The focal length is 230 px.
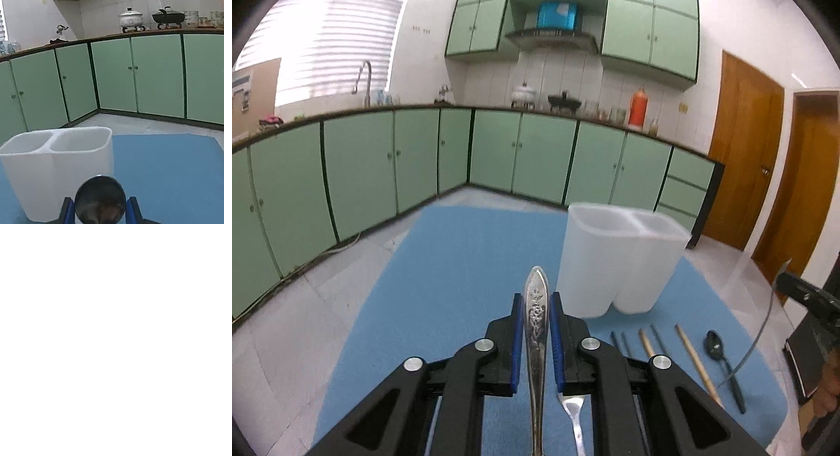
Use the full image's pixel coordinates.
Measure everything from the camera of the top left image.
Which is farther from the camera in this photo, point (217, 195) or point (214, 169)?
point (214, 169)

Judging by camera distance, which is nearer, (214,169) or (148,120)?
(214,169)

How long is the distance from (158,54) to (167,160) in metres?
1.479

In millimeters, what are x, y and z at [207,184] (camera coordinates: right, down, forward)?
(159, 113, 335)

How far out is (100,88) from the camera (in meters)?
2.262

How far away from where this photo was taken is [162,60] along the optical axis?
176.6cm

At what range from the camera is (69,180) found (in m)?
0.260

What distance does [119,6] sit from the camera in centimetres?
237.8

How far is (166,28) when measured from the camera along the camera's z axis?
190.6 cm

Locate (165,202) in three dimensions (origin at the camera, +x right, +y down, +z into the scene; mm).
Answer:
(81, 132, 312)

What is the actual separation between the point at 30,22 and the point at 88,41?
686mm

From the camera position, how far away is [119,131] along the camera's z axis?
185.5 cm

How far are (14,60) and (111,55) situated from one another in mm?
874

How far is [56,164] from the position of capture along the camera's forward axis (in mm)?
255

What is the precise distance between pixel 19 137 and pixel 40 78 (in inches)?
59.79

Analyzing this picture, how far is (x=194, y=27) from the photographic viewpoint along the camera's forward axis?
160.3 centimetres

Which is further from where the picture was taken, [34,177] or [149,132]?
[149,132]

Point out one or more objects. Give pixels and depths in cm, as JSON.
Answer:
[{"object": "blue-covered worktop", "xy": [180, 173], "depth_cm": 37.6}, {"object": "black spoon", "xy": [99, 203], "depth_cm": 10.5}]
